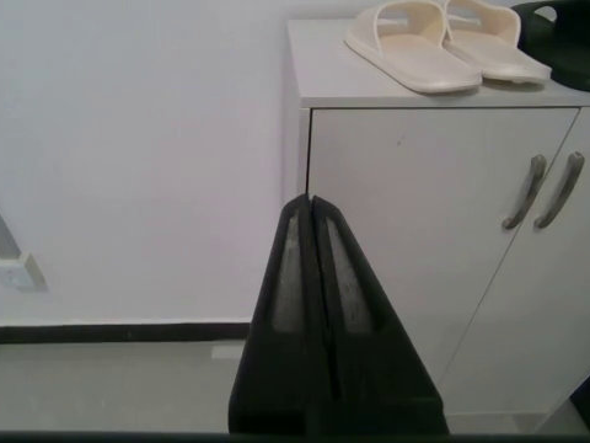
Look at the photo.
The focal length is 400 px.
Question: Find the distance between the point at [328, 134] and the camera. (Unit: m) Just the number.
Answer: 0.297

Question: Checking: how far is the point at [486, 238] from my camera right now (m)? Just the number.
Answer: 0.386

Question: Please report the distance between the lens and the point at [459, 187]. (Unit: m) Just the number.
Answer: 0.344

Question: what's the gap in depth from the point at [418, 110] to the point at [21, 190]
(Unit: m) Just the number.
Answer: 0.274

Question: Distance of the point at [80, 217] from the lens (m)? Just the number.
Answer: 0.607

